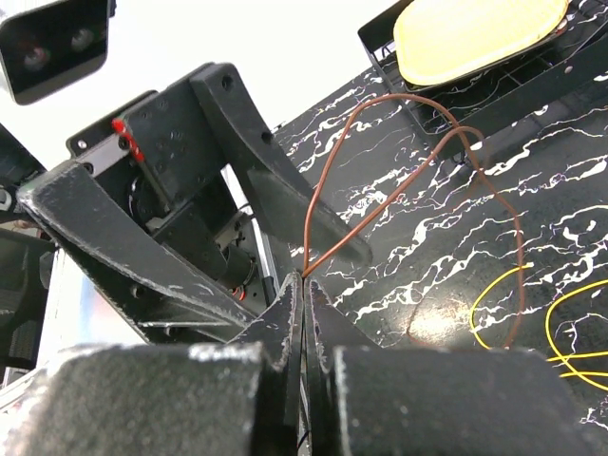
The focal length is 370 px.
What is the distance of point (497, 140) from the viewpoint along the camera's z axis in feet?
1.481

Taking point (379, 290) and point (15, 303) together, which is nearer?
point (379, 290)

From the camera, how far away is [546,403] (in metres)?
0.031

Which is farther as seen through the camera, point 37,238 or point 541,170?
point 37,238

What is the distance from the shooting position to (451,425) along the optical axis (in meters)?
0.030

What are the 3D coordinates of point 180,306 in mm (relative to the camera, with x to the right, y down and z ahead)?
(-54, 31, 156)

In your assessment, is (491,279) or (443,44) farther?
(443,44)

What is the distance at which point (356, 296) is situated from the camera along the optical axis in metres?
0.463

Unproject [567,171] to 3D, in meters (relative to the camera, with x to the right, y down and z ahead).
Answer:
(0.280, -0.065, 0.397)

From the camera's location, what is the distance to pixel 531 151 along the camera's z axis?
42.5 cm

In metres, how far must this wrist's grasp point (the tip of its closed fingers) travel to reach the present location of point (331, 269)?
0.352

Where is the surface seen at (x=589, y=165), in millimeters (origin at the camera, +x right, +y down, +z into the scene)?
(297, -70, 388)

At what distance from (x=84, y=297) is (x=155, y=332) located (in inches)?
28.55

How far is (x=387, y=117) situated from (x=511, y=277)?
0.960ft

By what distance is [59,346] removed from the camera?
0.743m

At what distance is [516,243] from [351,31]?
437mm

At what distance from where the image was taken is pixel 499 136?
0.452 meters

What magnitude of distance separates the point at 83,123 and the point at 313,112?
412 mm

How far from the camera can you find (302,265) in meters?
0.523

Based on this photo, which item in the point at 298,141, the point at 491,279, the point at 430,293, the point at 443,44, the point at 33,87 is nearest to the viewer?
the point at 33,87

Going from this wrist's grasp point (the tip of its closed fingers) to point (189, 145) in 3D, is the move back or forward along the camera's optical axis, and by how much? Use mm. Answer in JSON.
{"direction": "forward", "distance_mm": 32}

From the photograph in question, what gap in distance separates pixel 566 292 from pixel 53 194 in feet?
1.352

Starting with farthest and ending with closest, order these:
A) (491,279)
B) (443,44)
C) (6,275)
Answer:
(6,275) > (443,44) > (491,279)

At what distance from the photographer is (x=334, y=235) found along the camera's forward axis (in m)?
0.186

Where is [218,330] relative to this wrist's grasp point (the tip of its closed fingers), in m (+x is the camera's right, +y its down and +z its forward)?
(-0.035, 0.022, 0.006)

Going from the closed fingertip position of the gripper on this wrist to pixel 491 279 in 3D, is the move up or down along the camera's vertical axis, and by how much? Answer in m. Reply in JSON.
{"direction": "down", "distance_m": 0.031}

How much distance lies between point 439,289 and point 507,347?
8.8cm
